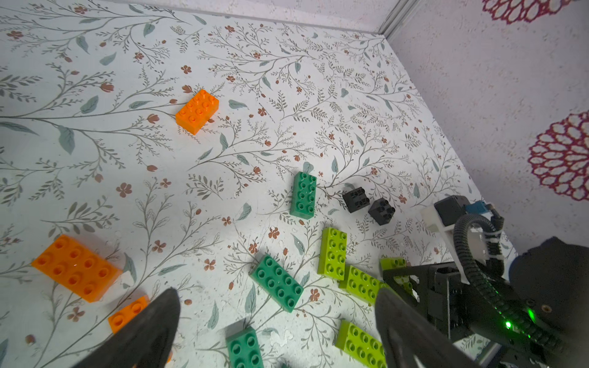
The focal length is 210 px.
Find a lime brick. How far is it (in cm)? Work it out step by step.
Position in the image: (334, 239)
Edges: (320, 251), (345, 255)
Size in pixels = sqrt((345 - 320)**2 + (255 - 251)**2) = 25 px
Physical size ~ 3.7 cm
Depth = focal length * physical size / size in pixels = 210 * 3.7 / 25 = 31.1 cm
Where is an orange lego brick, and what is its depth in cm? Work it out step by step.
Position in the image: (68, 262)
Edges: (47, 248), (107, 288)
Size in pixels = sqrt((107 - 47)**2 + (288 - 248)**2) = 72 px
Physical size ~ 6.7 cm
Depth = focal length * physical size / size in pixels = 210 * 6.7 / 72 = 19.5 cm
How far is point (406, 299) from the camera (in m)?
0.289
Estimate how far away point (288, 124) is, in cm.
37.9
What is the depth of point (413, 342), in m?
0.070
